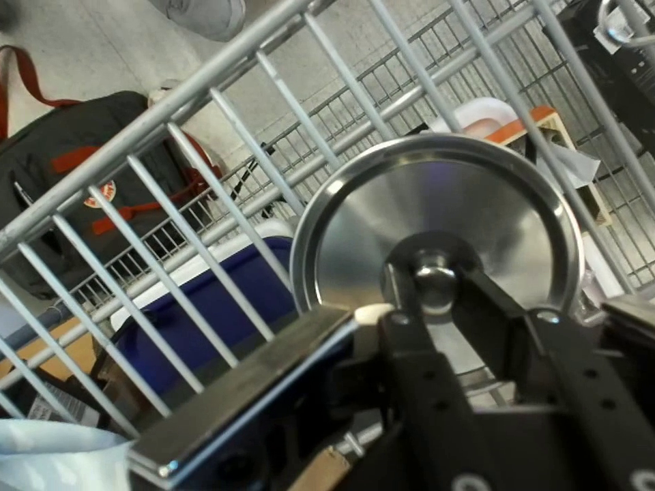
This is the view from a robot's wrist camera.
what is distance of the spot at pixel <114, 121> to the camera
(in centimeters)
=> Maybe 84.8 centimeters.
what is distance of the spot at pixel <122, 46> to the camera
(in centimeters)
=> Maybe 89.9 centimeters.
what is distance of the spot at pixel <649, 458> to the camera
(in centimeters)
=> Maybe 7.1 centimeters.
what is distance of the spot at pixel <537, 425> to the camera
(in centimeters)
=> Maybe 9.1 centimeters.
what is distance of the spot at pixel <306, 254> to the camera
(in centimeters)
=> Maybe 19.9 centimeters.
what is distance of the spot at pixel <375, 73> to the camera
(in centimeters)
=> Maybe 81.7 centimeters.
